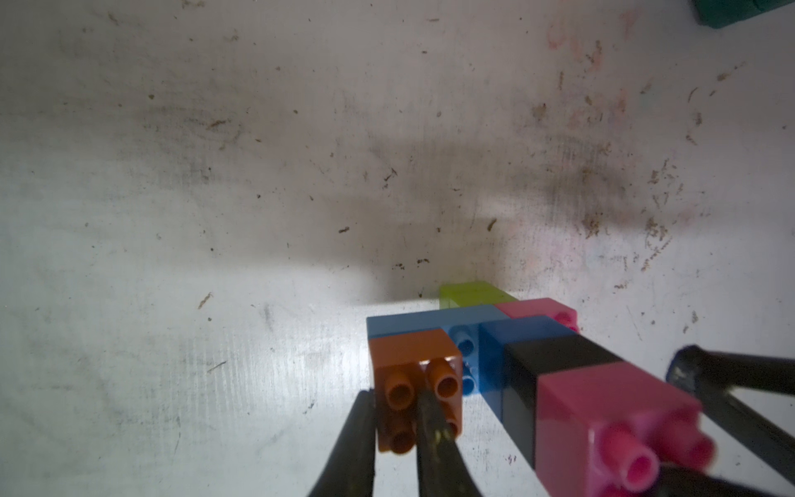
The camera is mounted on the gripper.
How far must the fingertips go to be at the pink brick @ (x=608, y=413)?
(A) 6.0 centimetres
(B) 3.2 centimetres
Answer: A
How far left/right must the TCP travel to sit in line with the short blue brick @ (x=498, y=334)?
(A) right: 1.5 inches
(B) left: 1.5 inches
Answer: A
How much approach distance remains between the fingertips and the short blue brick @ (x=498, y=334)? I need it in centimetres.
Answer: 1.7 centimetres
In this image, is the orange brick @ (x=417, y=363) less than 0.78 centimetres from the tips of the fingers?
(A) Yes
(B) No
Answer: B
